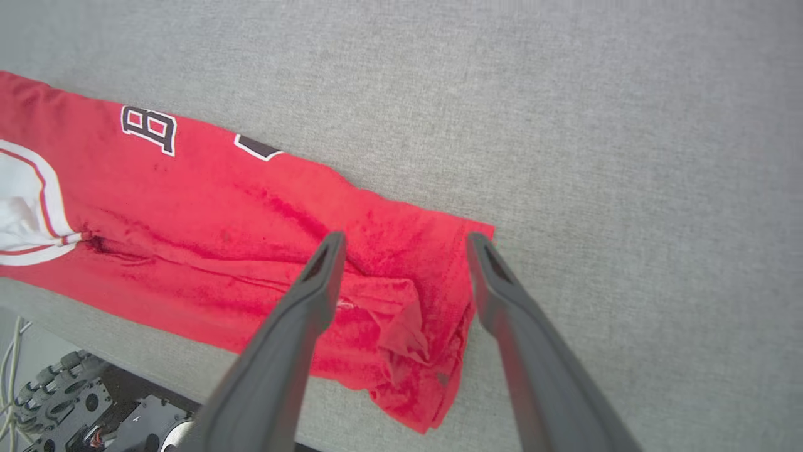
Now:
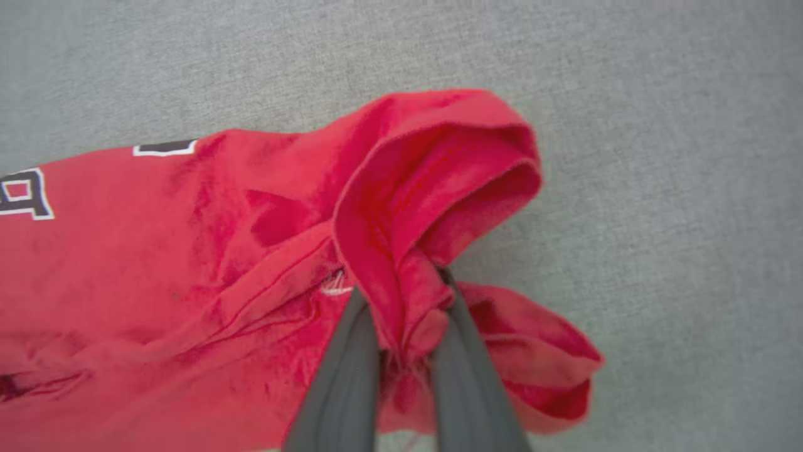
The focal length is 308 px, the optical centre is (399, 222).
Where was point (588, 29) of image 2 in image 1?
[713, 212]
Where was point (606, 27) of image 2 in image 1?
[726, 216]
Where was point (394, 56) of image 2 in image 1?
[569, 173]
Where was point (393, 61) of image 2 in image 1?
[566, 176]
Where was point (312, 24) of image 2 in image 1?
[519, 123]
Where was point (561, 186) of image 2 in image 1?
[649, 313]
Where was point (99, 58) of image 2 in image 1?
[351, 73]
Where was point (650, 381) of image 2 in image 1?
out of view
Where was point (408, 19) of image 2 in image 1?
[588, 149]
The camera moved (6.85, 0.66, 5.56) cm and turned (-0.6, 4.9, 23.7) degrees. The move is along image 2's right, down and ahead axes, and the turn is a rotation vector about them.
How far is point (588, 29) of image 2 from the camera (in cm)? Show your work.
Match in image 1: (713, 212)
Lens distortion: too large to triangulate
Depth by eye ≈ 13.1 cm
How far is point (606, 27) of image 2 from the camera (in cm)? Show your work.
Match in image 1: (726, 216)
Lens distortion: too large to triangulate
Depth by eye ≈ 13.1 cm
